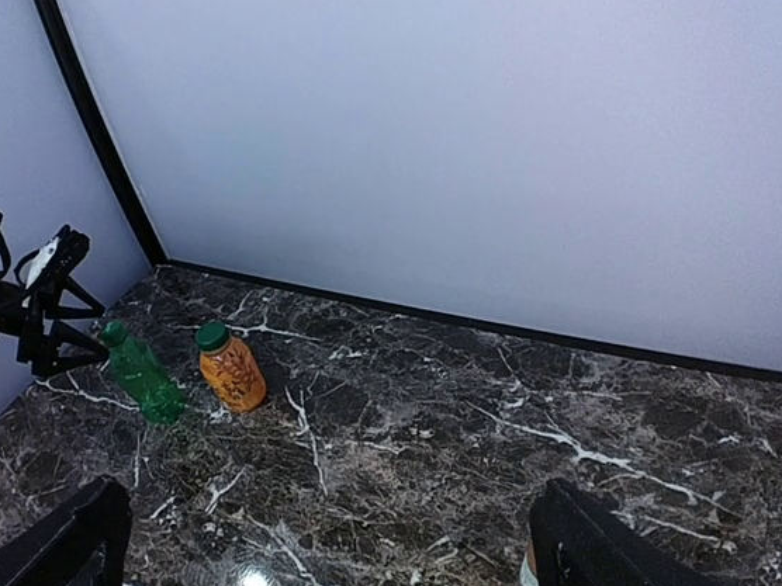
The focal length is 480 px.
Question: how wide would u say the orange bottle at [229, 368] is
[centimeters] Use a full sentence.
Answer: Side to side, the width of the orange bottle at [229, 368] is about 6.5 cm.

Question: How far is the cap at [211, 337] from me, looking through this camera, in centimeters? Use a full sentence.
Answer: In camera coordinates, the cap at [211, 337] has a depth of 53.2 cm.

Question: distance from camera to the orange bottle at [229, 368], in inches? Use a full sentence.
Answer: The estimated depth of the orange bottle at [229, 368] from the camera is 21.3 in.

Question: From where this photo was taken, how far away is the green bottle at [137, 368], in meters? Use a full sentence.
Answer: From the lens, the green bottle at [137, 368] is about 0.537 m away.

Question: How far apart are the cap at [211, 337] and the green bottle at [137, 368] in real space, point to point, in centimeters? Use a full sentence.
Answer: Between the cap at [211, 337] and the green bottle at [137, 368], the distance is 10.5 cm.

